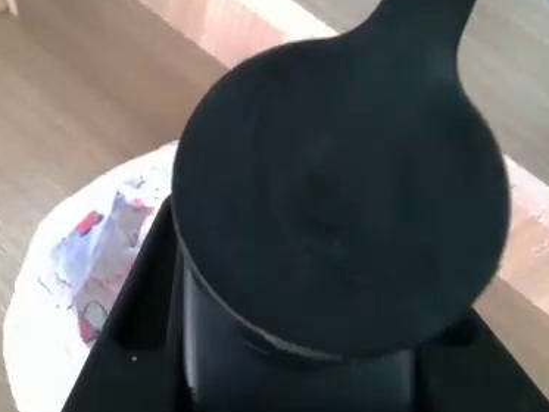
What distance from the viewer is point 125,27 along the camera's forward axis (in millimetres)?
611

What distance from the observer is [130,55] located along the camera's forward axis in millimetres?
597

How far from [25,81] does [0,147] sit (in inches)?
3.78

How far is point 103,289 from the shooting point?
1.447 feet

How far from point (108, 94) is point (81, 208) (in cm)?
20.9

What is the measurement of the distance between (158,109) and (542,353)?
51.2 centimetres

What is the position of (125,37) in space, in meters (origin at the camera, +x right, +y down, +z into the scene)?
(-0.192, -0.217, 0.610)

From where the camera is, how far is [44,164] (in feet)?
1.64

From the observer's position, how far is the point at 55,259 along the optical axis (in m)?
0.41

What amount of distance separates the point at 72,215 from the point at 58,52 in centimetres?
27.5

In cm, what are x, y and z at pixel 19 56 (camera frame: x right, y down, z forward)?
(-30.6, -18.0, 55.4)

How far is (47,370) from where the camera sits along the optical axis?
14.50 inches

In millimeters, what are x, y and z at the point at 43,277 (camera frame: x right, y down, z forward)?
(-204, 63, 402)

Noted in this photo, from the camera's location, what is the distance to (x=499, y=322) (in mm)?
538

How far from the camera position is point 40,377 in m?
0.36

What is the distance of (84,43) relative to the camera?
0.59 meters
